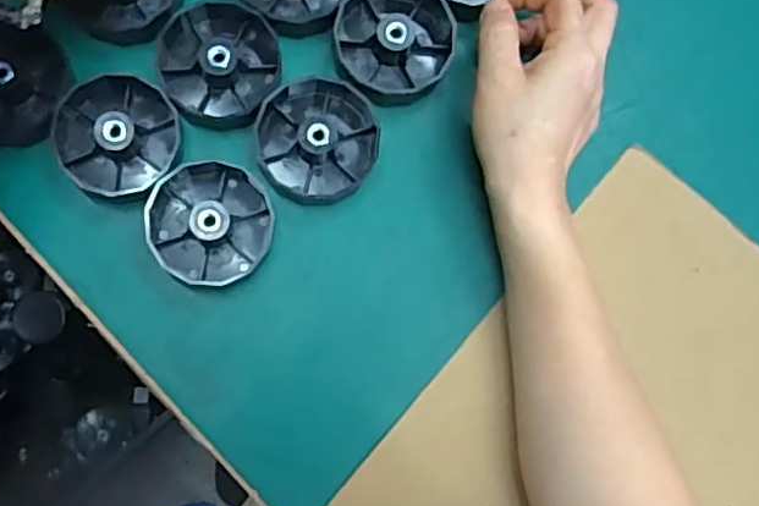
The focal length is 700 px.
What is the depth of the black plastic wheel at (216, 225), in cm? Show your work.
Endpoints: (144, 225), (274, 225)
Actual span ≈ 7.1 cm
Apparent span = 274 - 144 = 130 px
Depth = focal length * actual span / apparent span = 700 * 7.1 / 130 = 38.2 cm
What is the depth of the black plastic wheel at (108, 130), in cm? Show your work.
Endpoints: (51, 137), (181, 137)
Actual span ≈ 7.2 cm
Apparent span = 181 - 51 = 130 px
Depth = focal length * actual span / apparent span = 700 * 7.2 / 130 = 38.8 cm
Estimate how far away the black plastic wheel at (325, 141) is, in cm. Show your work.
Endpoints: (255, 137), (380, 137)
Actual span ≈ 7.0 cm
Apparent span = 380 - 255 = 125 px
Depth = focal length * actual span / apparent span = 700 * 7.0 / 125 = 39.2 cm
